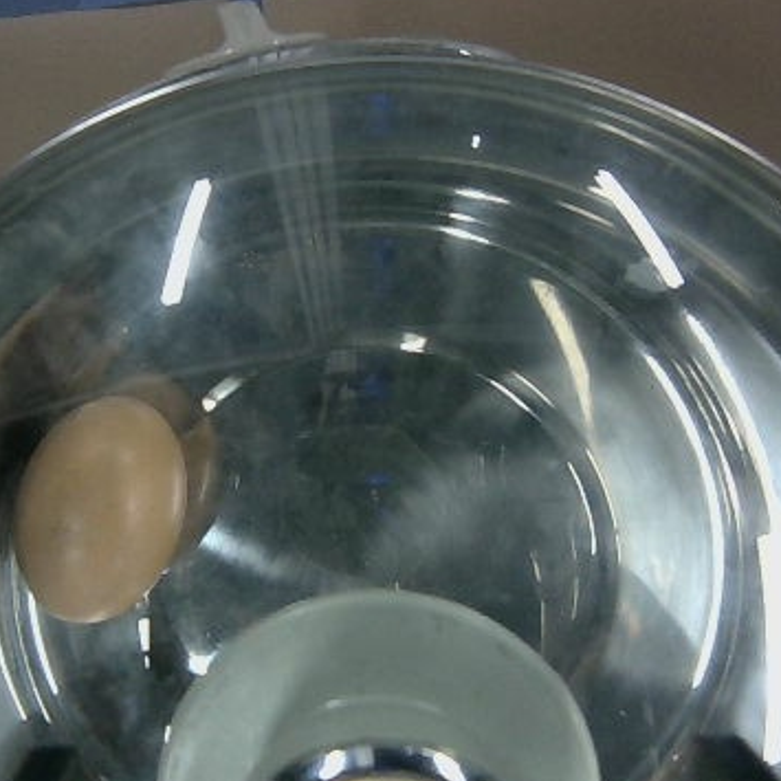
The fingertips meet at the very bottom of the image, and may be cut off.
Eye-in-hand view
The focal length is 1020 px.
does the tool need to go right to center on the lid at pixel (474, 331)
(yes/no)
yes

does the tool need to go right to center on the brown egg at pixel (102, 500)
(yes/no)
no

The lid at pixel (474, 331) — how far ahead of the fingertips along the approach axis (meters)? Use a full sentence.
The along-axis distance from the fingertips to the lid at pixel (474, 331) works out to 0.117 meters.

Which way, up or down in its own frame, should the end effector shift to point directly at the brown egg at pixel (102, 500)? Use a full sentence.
To aim directly at the brown egg at pixel (102, 500), the end effector must shift, in its own frame, up.

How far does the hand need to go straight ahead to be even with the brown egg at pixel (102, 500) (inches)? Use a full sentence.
Counting only the direction the gripper points, the brown egg at pixel (102, 500) is ahead of the jaw tips by 3.6 inches.

